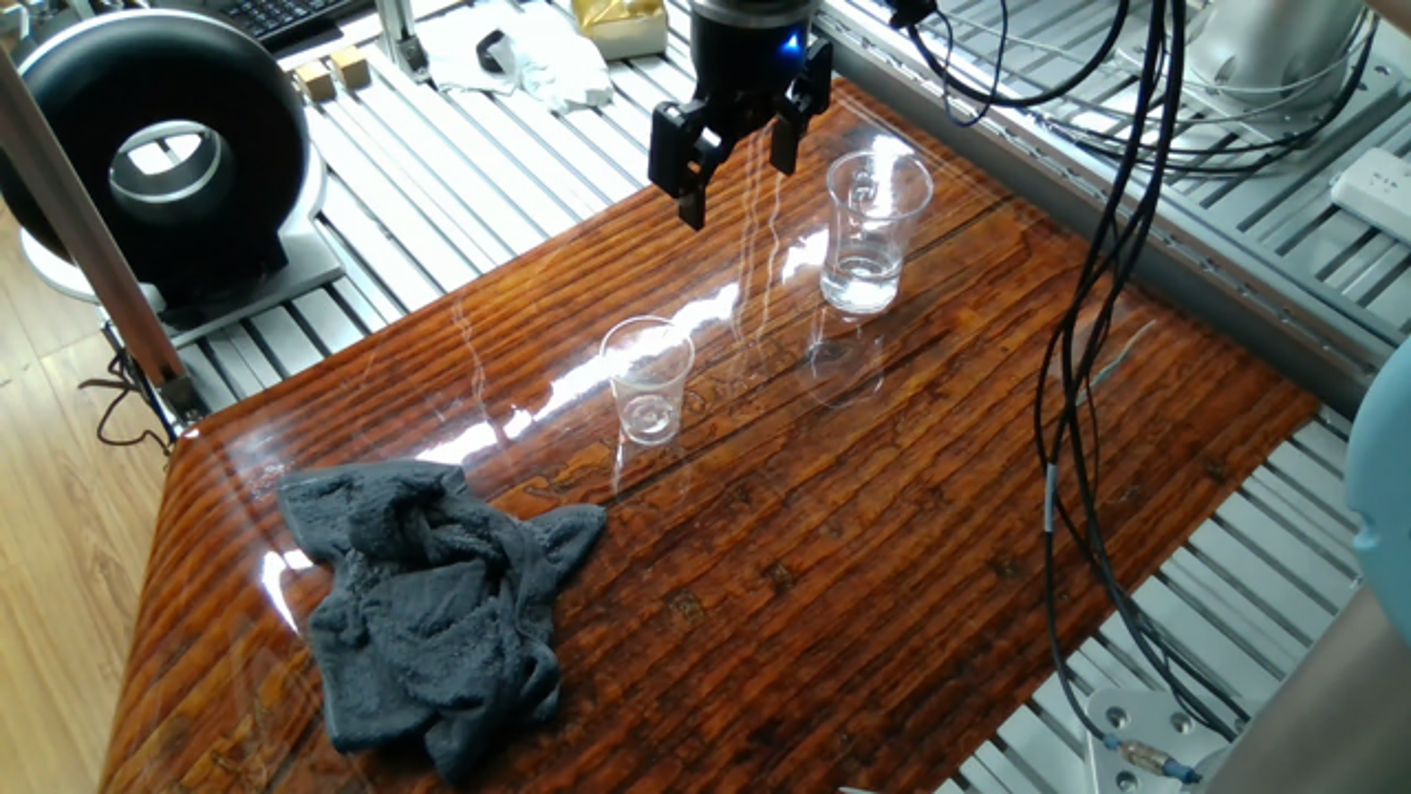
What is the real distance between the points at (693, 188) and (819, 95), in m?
0.12
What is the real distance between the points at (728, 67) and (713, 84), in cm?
1.9
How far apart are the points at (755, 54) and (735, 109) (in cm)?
5.3
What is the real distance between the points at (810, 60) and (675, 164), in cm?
12.7
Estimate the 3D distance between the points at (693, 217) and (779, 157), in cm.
9.3
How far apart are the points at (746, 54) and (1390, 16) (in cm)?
33.8
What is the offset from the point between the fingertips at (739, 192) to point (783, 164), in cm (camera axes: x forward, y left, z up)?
1.3, -3.3, 2.4
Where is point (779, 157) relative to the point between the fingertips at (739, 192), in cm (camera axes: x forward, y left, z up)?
1.3, -3.0, 2.9
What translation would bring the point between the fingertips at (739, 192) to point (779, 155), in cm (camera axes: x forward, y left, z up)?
1.1, -3.0, 3.0
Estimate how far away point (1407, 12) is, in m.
0.35
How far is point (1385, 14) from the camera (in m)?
0.36
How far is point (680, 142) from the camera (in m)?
0.64
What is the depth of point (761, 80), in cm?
62.6
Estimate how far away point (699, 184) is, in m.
0.68
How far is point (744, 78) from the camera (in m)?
0.62
